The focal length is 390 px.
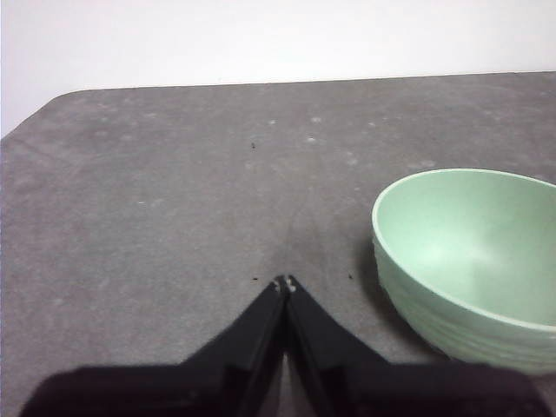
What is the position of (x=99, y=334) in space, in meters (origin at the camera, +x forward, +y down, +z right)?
(0.271, 0.086, -0.127)

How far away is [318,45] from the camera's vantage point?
734mm

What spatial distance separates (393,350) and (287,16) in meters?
0.624

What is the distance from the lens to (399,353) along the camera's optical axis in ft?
0.836

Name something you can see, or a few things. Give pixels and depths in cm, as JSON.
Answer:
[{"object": "green bowl", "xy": [468, 261], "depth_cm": 30.5}]

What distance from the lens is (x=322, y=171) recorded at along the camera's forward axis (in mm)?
462

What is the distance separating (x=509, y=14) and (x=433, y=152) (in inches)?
17.04

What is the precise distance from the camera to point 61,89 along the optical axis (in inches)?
28.77

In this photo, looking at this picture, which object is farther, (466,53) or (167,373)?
(466,53)

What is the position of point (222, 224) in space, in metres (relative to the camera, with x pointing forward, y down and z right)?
(0.375, 0.015, -0.059)

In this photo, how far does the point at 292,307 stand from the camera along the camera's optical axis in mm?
105

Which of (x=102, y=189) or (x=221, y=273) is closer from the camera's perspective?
(x=221, y=273)

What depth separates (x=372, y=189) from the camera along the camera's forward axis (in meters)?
0.425

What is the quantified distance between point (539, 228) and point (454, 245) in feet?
0.187

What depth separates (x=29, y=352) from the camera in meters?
0.260

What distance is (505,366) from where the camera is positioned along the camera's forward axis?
7.83 inches

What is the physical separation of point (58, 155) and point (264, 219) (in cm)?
31.1

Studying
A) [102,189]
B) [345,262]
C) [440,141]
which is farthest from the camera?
[440,141]
